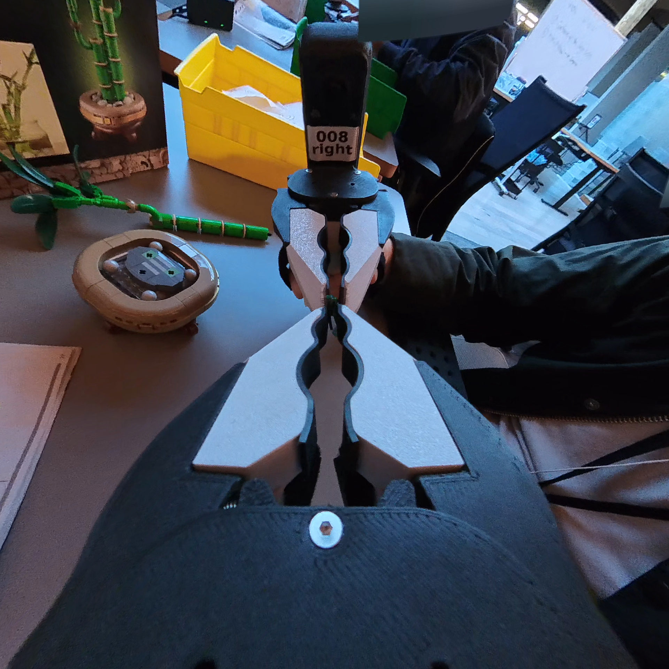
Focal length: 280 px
point x=214, y=321 camera distance - 291 mm.
point x=539, y=84 camera distance - 1057 mm.
point x=636, y=101 camera distance - 4176 mm.
point x=483, y=53 camera distance - 760 mm.
point x=647, y=309 camera distance - 278 mm.
